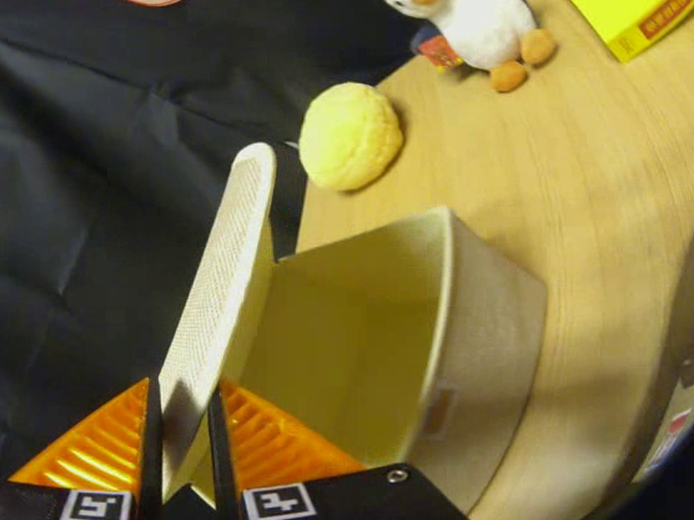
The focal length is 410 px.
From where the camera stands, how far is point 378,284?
376 millimetres

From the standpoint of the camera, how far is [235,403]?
4.82 inches

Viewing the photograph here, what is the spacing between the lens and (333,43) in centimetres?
70.0

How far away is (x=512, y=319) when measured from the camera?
269 mm

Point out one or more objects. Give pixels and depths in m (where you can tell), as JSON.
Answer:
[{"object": "light wooden table", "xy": [604, 172]}, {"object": "plush penguin", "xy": [467, 14], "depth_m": 0.368}, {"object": "round yellow bun-like toy", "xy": [351, 136], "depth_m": 0.517}, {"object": "cream storage box", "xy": [467, 336], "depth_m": 0.221}]

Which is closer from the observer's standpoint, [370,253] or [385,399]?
[370,253]

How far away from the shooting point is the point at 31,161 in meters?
0.67

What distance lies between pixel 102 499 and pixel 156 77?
3.360 feet

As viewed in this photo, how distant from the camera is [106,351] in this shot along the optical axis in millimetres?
686

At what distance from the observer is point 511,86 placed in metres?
0.42

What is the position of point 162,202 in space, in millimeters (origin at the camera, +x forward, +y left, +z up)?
(853, 414, 149)

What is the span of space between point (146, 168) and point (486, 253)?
0.82m

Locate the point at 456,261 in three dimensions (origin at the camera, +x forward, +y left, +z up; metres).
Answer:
(0.225, -0.062, -0.002)

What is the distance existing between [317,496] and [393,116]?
1.761 feet

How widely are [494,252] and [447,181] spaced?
0.25 metres

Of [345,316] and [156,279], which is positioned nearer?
[345,316]

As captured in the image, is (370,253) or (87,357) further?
(87,357)

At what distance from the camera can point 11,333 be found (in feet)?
1.88
